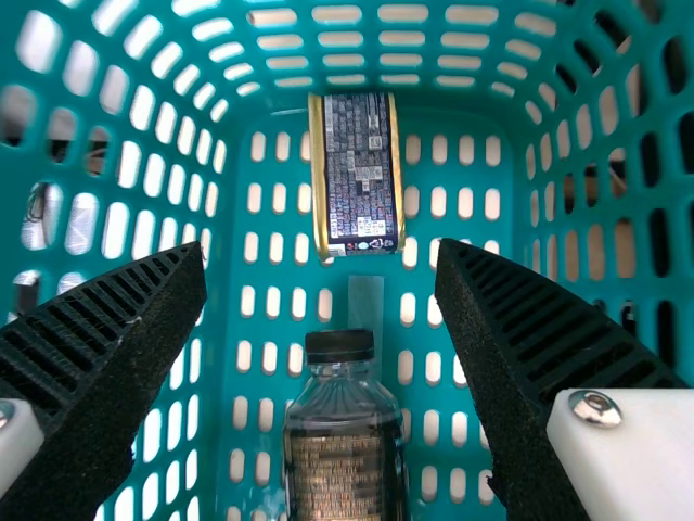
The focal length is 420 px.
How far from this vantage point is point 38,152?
15.2cm

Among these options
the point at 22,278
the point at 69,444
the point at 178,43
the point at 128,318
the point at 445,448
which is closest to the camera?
the point at 69,444

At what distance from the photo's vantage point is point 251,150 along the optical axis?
0.981ft

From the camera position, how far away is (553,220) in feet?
0.77

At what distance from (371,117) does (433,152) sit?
0.219 ft

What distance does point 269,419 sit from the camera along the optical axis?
28.5 centimetres

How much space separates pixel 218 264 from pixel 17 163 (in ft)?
0.47

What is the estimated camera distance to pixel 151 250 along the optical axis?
0.705 feet

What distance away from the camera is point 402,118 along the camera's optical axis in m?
0.29

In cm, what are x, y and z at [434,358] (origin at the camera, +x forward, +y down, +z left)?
(27.8, 6.9, -5.7)

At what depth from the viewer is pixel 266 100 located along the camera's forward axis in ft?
0.94

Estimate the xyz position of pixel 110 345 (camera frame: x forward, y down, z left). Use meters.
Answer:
(0.087, 0.019, 0.049)

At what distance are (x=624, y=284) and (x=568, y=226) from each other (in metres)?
0.05

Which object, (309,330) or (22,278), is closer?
(22,278)

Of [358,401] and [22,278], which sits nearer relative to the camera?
[22,278]

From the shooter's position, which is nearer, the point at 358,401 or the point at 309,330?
the point at 358,401

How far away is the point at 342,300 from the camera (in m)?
0.29

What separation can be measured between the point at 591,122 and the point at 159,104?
0.707ft

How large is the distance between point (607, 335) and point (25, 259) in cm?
18.0

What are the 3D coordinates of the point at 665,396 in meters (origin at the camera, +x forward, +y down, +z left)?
(0.069, 0.023, -0.052)

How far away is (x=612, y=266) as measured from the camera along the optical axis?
18.3 centimetres

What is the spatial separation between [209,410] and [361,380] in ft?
0.36

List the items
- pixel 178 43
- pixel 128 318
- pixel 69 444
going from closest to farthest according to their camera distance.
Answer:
pixel 69 444
pixel 128 318
pixel 178 43
